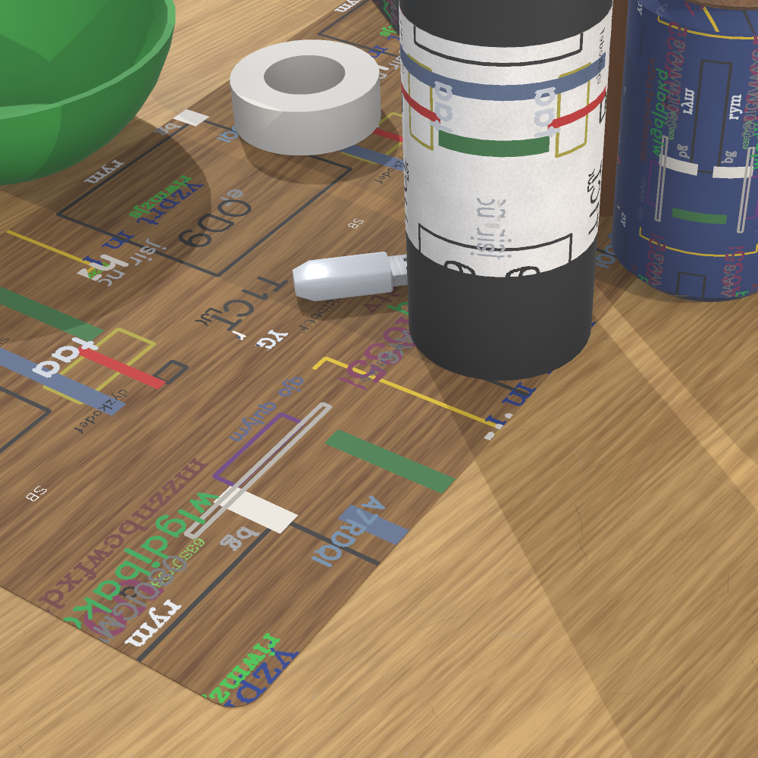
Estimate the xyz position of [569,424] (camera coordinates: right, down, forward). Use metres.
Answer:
(0.058, 0.014, 0.464)

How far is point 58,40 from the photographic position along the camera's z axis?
632 millimetres

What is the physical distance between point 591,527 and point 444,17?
14.6 centimetres

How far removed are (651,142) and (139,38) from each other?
9.16 inches

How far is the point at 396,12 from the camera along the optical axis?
659 mm

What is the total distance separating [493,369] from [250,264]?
0.105m

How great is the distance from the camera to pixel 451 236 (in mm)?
452

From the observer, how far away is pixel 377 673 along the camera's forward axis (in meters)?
0.392

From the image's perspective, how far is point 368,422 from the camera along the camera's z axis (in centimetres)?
46.7

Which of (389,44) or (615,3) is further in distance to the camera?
(389,44)

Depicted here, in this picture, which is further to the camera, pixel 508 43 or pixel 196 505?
pixel 196 505

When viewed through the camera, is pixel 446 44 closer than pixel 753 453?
Yes

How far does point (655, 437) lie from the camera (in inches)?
18.03

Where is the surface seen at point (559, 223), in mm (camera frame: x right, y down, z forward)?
(53, -45, 448)

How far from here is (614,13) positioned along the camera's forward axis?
0.499 meters

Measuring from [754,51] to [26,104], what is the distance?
1.009ft

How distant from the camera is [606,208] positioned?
547mm

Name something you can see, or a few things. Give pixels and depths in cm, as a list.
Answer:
- plug (349,276): 51.2 cm
